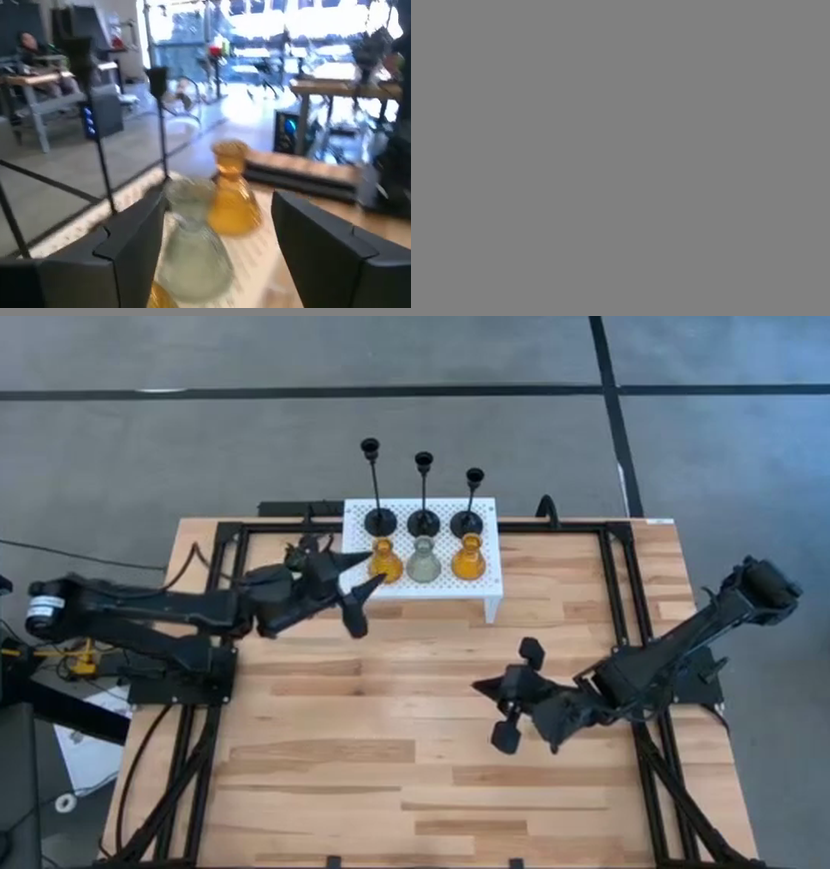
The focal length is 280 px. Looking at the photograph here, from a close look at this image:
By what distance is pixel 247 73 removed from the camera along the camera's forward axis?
4819mm

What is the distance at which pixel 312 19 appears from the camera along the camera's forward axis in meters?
3.965

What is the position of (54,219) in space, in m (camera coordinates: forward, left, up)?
(2.054, 1.148, -0.501)

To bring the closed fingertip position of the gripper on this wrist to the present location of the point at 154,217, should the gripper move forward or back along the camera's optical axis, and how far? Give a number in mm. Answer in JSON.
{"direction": "back", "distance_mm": 22}

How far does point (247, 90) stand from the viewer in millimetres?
4950

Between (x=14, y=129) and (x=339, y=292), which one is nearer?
(x=339, y=292)

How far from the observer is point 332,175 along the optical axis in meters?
0.735

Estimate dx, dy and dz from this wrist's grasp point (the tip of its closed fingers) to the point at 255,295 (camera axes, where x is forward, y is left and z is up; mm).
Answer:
(129, -37, -102)

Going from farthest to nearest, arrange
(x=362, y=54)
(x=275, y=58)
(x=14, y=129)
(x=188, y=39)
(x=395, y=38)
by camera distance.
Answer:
(x=188, y=39)
(x=275, y=58)
(x=14, y=129)
(x=362, y=54)
(x=395, y=38)

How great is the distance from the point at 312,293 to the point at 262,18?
191.50 inches

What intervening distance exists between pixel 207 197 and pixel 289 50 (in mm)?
4559

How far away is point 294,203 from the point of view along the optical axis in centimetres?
9.2

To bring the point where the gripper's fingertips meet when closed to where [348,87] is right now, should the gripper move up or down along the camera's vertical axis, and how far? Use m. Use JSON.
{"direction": "up", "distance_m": 0.426}

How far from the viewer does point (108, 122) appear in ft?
12.405

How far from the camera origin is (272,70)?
459.2cm

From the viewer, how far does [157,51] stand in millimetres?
5252

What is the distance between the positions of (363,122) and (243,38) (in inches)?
97.36

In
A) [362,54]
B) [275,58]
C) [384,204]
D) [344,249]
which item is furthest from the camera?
[275,58]

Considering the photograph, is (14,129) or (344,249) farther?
(14,129)

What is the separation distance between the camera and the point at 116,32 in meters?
4.674

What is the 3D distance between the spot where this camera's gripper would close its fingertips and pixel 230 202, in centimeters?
20.6

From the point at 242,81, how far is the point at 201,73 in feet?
2.555

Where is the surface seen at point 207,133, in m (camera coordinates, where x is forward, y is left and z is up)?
(3.664, -0.012, 0.263)

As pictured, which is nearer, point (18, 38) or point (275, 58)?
point (18, 38)

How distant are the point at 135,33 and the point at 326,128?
13.286 ft

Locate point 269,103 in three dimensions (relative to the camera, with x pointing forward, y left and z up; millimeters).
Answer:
(4883, -1104, 885)

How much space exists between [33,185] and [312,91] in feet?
8.359
